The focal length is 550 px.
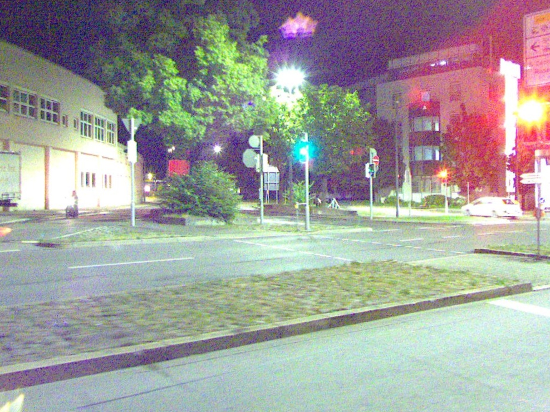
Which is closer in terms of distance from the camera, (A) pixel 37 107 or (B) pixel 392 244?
(B) pixel 392 244

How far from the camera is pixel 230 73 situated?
2296 centimetres

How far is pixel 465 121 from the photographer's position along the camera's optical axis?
219ft

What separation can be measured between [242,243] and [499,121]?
66720mm

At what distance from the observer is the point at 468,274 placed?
9.30m

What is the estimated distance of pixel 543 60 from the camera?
14540 millimetres

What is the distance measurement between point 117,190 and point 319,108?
3010cm

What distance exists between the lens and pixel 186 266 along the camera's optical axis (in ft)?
33.4

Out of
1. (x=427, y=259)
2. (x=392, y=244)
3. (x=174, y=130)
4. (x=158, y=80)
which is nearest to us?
(x=427, y=259)

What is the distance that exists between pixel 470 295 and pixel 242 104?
1790cm

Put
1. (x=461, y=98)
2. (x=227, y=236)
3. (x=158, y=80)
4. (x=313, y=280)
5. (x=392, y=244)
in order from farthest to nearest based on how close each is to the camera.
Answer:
1. (x=461, y=98)
2. (x=158, y=80)
3. (x=227, y=236)
4. (x=392, y=244)
5. (x=313, y=280)

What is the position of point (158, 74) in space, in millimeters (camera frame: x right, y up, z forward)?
(-5132, 5574, 23590)

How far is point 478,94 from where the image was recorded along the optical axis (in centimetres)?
6968

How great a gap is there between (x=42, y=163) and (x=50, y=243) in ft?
104

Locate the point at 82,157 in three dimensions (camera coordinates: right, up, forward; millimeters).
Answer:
(-18159, 4407, 49364)

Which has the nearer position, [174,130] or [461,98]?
[174,130]

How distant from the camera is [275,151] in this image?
48.6 meters

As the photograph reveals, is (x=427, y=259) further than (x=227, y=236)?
No

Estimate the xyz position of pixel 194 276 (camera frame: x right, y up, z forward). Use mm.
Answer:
(-1350, -1127, 9023)

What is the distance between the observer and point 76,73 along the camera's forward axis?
47.3 m

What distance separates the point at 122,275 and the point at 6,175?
26.4 metres

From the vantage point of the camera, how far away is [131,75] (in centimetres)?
2409

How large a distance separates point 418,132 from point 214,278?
67439 mm
